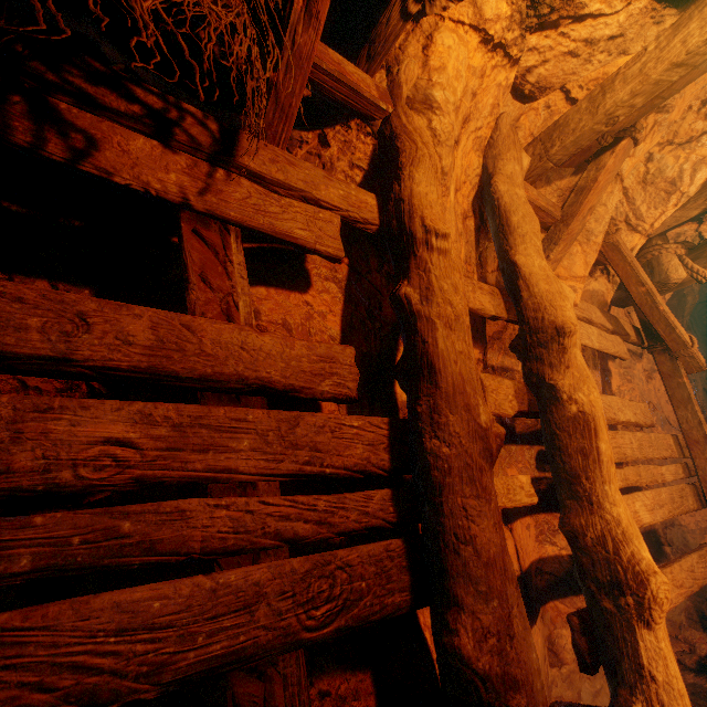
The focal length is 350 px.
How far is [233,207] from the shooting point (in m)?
1.46

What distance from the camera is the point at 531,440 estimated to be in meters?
3.12

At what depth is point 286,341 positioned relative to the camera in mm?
1390

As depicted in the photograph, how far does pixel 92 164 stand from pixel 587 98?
10.5ft

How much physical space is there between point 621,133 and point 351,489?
338 centimetres

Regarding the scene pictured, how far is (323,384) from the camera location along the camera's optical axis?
1.42 m

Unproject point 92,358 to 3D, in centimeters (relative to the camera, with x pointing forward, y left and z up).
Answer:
(101, 75, -1)

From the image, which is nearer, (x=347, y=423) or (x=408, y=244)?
(x=347, y=423)

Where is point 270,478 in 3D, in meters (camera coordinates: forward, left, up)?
(1.21, 0.28, -0.43)

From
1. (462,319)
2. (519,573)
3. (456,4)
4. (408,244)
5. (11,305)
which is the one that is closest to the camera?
(11,305)

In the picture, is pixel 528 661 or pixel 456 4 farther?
pixel 456 4

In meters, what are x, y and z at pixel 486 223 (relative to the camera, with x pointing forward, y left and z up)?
(3.03, -1.14, 1.11)

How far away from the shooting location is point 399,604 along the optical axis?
131cm

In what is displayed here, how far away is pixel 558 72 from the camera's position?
2.65m

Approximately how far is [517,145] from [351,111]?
151 cm

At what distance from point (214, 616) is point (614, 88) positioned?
3.70m

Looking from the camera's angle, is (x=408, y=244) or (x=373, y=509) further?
(x=408, y=244)

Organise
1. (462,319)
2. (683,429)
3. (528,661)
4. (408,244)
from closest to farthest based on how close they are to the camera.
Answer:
(528,661) → (462,319) → (408,244) → (683,429)

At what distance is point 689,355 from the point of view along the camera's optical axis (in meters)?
3.67

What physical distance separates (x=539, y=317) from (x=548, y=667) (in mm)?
2746

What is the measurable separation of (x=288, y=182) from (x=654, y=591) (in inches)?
103

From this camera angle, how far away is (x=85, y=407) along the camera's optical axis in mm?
978

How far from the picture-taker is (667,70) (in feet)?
7.32
